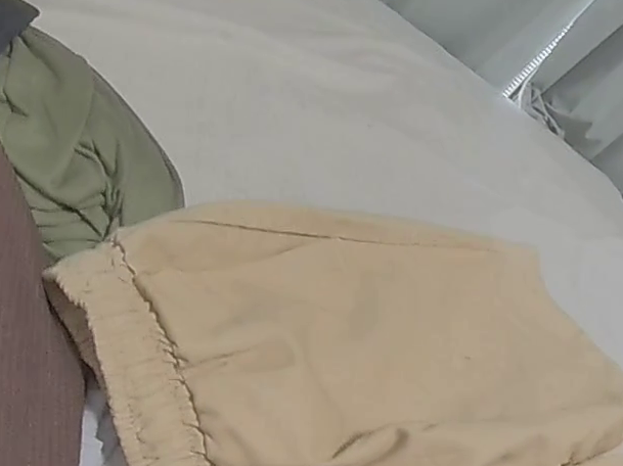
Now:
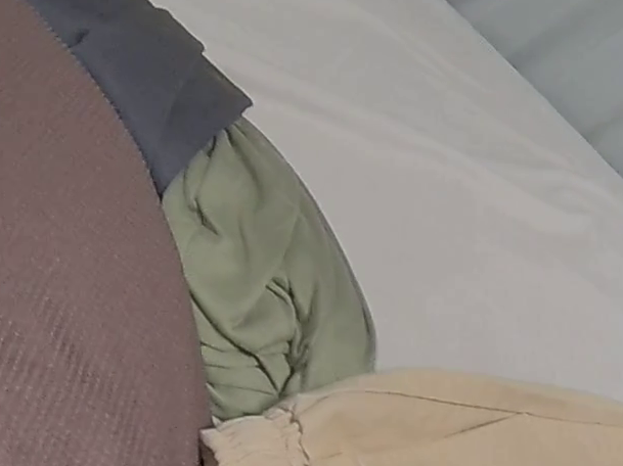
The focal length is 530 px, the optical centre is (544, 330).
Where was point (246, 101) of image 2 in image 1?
[33, 11]
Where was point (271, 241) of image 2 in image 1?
[74, 115]
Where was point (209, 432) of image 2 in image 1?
[49, 270]
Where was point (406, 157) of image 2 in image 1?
[194, 40]
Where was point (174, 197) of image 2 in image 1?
out of view
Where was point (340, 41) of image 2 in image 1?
out of view
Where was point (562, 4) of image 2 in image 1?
out of view
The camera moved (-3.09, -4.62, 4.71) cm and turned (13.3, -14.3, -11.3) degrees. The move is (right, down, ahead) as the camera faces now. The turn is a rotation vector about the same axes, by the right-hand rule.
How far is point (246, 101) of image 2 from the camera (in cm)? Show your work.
In image 1: (33, 11)
Lens distortion: too large to triangulate
Depth by eye ≈ 23.4 cm
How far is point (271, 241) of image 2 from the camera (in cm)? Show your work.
In image 1: (74, 115)
Lens distortion: too large to triangulate
Depth by eye ≈ 19.5 cm
